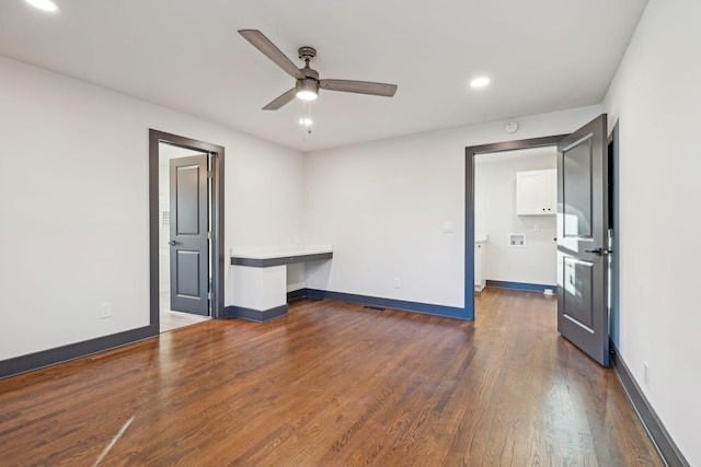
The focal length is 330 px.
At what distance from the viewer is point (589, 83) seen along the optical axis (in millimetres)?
2996

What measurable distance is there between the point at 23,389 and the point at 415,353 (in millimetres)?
3055

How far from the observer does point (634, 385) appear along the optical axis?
2.18 m

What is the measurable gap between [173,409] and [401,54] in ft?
9.66

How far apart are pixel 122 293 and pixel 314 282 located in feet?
9.40

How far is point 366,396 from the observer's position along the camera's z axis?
7.55 feet

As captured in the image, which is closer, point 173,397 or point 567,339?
point 173,397

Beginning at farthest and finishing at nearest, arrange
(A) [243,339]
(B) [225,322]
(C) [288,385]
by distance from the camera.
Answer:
(B) [225,322], (A) [243,339], (C) [288,385]

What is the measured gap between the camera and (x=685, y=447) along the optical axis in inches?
58.3

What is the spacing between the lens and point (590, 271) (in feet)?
9.61

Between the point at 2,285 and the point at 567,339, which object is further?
the point at 567,339

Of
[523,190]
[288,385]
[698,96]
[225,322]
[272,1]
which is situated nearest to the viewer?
[698,96]

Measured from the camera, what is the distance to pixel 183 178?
4469 mm

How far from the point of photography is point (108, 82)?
2.98m

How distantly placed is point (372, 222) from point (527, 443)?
11.6 feet

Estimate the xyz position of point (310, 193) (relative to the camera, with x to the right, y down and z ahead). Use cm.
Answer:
(-68, -69, 561)

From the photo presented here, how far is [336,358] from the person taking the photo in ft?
9.82

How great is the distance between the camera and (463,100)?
3.37 m

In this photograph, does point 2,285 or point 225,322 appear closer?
point 2,285

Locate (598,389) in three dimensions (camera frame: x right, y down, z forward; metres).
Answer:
(1.79, 1.13, 2.38)

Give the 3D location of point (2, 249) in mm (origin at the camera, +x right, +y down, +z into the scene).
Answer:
(-2676, 126, 2537)

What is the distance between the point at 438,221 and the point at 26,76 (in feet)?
14.2

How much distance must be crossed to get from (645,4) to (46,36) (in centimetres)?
385
